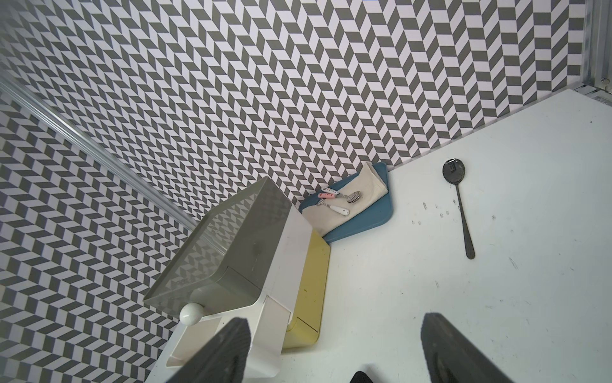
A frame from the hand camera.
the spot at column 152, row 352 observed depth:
670 millimetres
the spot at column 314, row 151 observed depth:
604 millimetres
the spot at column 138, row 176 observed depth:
743 millimetres
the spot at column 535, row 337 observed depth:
227 millimetres
